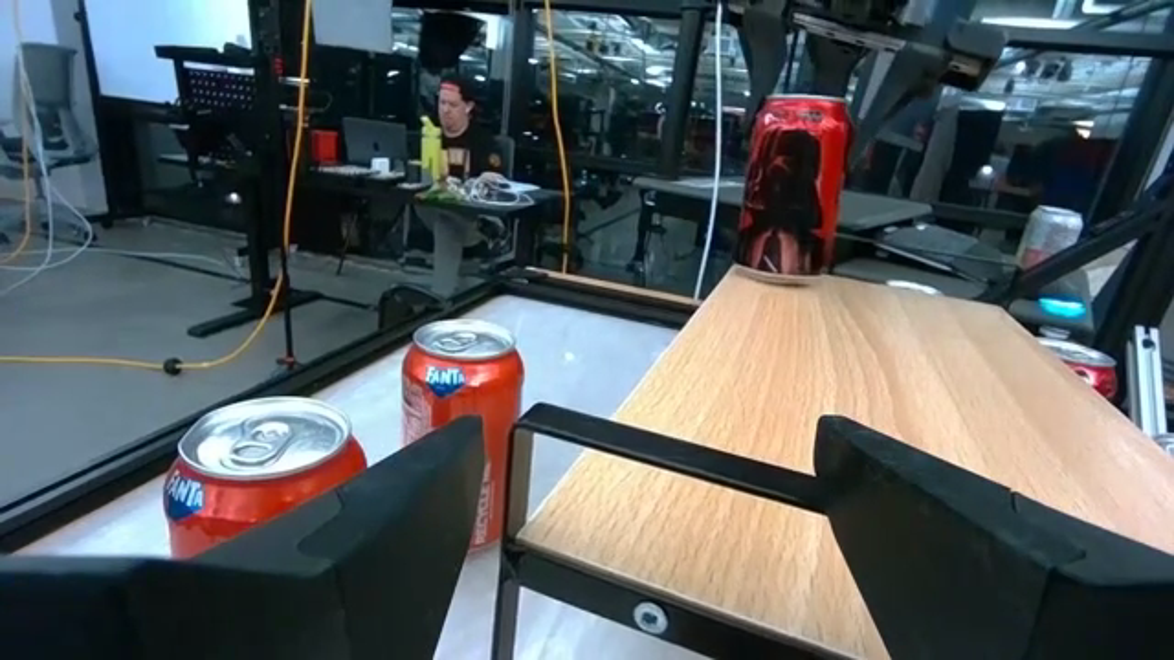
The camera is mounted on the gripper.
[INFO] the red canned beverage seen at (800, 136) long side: 11.9 centimeters
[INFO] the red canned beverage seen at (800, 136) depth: 38.0 centimeters
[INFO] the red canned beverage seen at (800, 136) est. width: 6.2 centimeters
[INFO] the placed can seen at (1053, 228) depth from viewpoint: 107.3 centimeters
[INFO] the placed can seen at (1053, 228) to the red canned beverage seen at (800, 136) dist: 99.3 centimeters
